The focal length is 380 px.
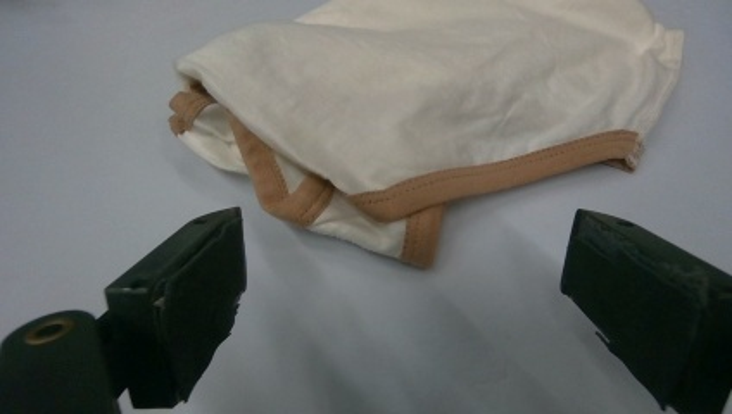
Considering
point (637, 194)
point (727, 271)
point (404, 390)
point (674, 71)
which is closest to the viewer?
point (404, 390)

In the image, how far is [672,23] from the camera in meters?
0.23

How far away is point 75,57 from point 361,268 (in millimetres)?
208

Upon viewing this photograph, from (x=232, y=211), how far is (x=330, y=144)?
5.6 cm

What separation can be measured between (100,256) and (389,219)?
10.7cm

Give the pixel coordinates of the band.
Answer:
(482, 181)

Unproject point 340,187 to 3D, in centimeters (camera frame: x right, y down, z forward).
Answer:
(-0.8, -0.7, 13.1)

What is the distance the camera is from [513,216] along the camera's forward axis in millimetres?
146

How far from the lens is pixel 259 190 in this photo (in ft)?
0.44

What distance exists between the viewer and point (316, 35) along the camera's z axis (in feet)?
0.53

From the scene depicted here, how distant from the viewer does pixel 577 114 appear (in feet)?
0.55

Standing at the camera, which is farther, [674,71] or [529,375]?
[674,71]

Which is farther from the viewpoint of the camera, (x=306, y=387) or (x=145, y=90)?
(x=145, y=90)

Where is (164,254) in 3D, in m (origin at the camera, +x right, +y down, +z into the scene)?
(-0.037, 0.009, 0.069)

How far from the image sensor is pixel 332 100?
14.4 centimetres

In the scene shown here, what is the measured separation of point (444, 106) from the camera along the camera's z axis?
0.488 ft

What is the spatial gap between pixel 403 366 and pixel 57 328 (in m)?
0.09

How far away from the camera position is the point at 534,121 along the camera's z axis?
0.16m
